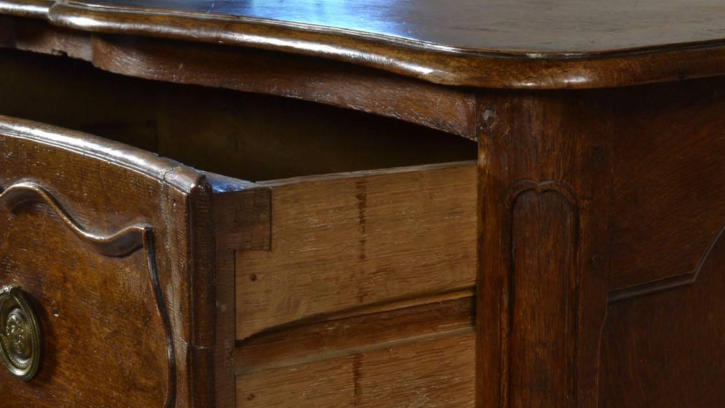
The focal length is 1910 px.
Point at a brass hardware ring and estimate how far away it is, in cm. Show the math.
Position in the image: (16, 332)
Opposite edges: (7, 286), (26, 380)
Size in the image = √((26 − 7)² + (380 − 286)²) = 96 px
True size ≈ 6.2 cm
Depth = focal length × true size / size in the image = 1910 × 6.2 / 96 = 123.4 cm
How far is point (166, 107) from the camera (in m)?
1.789
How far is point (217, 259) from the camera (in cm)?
105.4
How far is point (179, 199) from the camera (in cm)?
104.8
